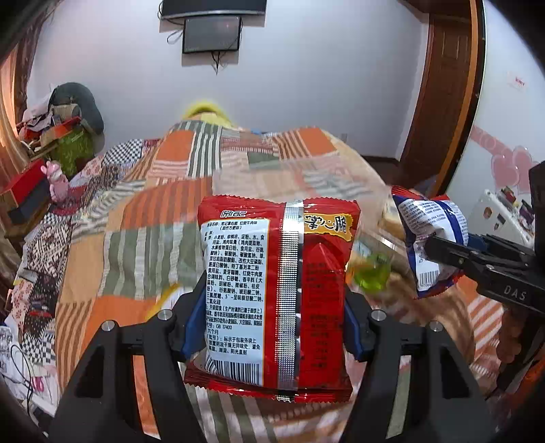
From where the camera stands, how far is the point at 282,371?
7.5 cm

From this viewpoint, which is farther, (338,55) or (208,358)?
(338,55)

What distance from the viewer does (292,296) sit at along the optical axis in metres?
0.09

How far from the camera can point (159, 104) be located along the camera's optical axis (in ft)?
4.00

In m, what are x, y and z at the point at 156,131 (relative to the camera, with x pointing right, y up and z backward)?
(-0.910, 0.697, -1.341)

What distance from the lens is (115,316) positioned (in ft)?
0.62

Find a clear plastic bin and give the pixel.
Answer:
(300,184)

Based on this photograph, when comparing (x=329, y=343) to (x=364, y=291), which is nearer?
(x=329, y=343)

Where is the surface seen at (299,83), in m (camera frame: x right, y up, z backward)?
(0.213, 1.090, -1.404)

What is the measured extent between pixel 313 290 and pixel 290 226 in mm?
31

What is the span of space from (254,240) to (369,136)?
7.384ft

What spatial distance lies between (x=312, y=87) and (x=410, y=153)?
133.9cm

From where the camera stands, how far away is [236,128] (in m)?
0.86

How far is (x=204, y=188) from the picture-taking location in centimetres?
38.6

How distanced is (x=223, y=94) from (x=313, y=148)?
3.410 ft

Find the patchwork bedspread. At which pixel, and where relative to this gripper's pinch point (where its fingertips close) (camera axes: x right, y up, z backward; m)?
(143, 245), offset (-0.202, -0.005, -0.149)

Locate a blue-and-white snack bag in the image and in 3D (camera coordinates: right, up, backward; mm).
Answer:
(430, 232), at (131, -10, -139)

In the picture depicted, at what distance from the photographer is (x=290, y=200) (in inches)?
15.54

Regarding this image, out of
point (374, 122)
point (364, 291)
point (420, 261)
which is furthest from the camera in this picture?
point (374, 122)

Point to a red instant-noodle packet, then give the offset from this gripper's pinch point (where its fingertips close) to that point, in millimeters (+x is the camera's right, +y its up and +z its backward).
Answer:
(278, 293), offset (2, 3, 44)

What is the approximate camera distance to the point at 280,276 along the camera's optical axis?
3.51 inches
